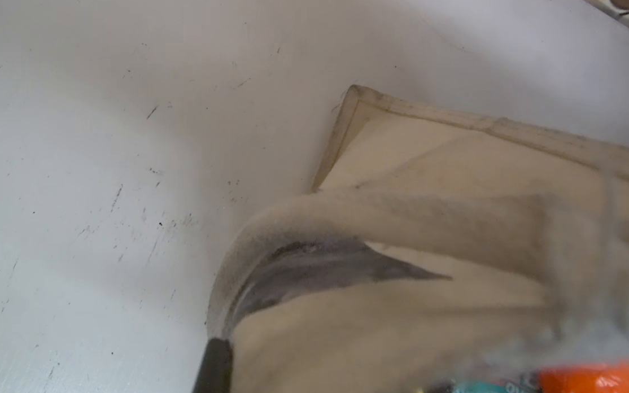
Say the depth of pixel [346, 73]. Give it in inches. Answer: about 14.2 inches
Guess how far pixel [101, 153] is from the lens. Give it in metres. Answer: about 0.262 metres
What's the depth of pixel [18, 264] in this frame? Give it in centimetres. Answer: about 23.4 centimetres
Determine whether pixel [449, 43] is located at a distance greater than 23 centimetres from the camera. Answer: yes
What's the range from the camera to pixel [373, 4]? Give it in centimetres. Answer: about 38.3 centimetres
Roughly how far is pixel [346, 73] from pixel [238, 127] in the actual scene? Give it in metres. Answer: about 0.120 metres
